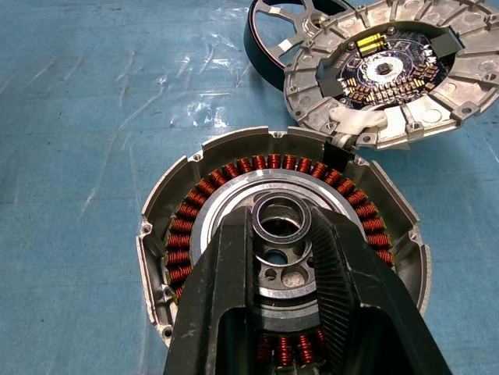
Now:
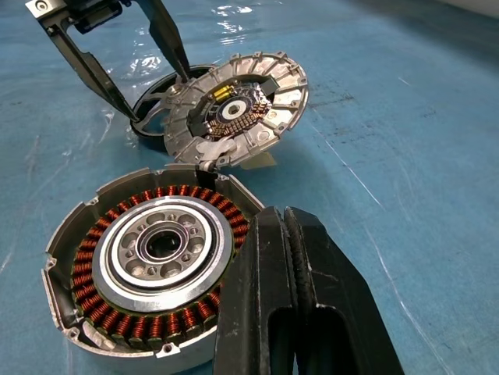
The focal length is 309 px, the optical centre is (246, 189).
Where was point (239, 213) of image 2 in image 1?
[376, 216]
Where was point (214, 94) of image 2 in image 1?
[357, 42]
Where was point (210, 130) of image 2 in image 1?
[347, 92]
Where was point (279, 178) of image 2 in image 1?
[411, 169]
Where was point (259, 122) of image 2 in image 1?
[425, 94]
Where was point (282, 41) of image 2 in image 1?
out of view
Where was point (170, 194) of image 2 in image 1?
[287, 166]
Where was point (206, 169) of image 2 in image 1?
[341, 145]
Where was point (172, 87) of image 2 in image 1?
[301, 22]
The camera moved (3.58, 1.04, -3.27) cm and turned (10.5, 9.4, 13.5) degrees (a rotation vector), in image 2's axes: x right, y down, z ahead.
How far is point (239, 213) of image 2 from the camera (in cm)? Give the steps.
Match in image 1: (376, 216)
Lens distortion: small
Corrected for the turn = (376, 216) rotated by (-10.5, -9.4, -13.5) degrees = (331, 246)
Disparity in x = 331 - 239 = 92 px
Pixels from centre = 331 - 246 = 85 px
Depth = (focal length × move right - pixels from centre × move ahead) / disparity = (309 × 3.58 - 85 × (-3.27)) / 92 = (1106.22 - (-277.95)) / 92 = 1384.17 / 92 = 15.0 cm
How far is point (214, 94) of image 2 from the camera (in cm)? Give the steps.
Match in image 1: (357, 42)
Lens distortion: small
Corrected for the turn = (357, 42) rotated by (-10.5, -9.4, -13.5) degrees = (270, 96)
Disparity in x = 270 - 214 = 56 px
Pixels from centre = 270 - 246 = 24 px
Depth = (focal length × move right - pixels from centre × move ahead) / disparity = (309 × 3.58 - 24 × (-3.27)) / 56 = (1106.22 - (-78.48)) / 56 = 1184.7 / 56 = 21.2 cm
